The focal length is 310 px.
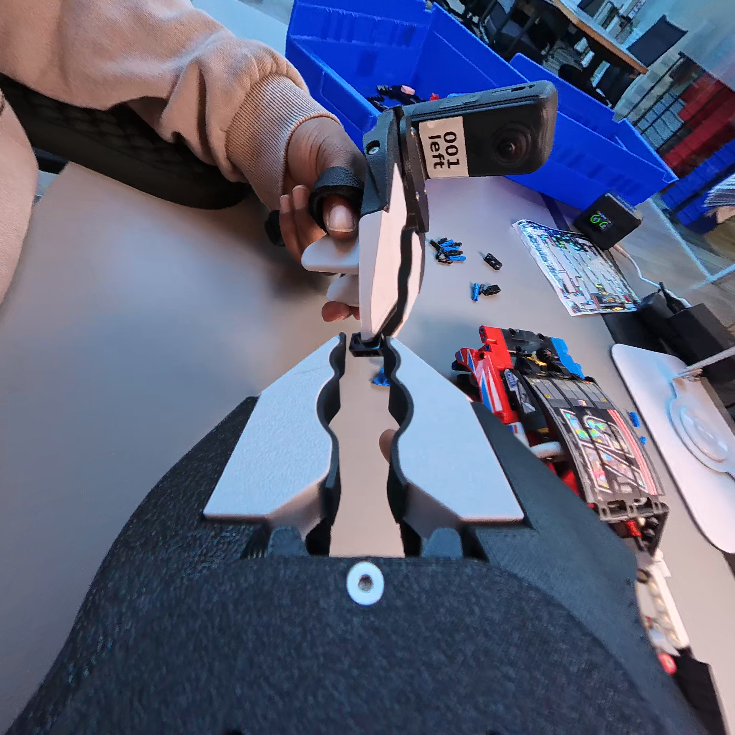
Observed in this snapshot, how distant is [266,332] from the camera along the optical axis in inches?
8.85

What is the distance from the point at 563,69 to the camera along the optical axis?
2.749m

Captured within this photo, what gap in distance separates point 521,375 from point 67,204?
13.27 inches

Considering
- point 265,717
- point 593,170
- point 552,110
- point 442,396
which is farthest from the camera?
point 593,170

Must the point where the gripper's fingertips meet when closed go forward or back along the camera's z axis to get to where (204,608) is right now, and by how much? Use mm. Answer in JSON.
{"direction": "back", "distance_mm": 106}

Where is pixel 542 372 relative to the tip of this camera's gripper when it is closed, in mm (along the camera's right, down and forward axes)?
(130, 18, 77)

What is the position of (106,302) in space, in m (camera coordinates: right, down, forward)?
(-0.164, -0.041, 0.194)

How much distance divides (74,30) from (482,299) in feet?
1.236

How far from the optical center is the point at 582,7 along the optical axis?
10.027ft

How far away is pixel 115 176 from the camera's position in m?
0.236

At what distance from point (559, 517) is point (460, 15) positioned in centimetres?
512.0

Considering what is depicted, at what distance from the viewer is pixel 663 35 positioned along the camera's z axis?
8.474ft

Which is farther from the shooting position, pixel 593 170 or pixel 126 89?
pixel 593 170

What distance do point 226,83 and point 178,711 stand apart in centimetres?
29.5

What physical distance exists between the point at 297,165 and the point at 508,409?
22.2 cm

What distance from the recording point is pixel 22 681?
117mm

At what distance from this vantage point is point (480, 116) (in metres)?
0.185

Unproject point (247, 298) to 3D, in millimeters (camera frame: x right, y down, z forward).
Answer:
(-91, -52, 233)

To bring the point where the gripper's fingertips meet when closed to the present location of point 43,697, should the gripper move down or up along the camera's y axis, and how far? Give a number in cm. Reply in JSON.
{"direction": "down", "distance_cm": 5.9}

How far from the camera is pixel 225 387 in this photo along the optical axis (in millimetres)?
196

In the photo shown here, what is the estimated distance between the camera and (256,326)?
22.5cm

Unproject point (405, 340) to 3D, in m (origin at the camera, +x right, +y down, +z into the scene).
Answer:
(0.033, -0.023, 0.271)

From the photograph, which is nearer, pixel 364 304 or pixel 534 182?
pixel 364 304

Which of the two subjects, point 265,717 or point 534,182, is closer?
point 265,717

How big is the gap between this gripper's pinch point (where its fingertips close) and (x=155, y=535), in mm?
112

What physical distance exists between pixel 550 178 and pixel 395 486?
25.32 inches

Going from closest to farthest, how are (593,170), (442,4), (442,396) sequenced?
(442,396) → (593,170) → (442,4)
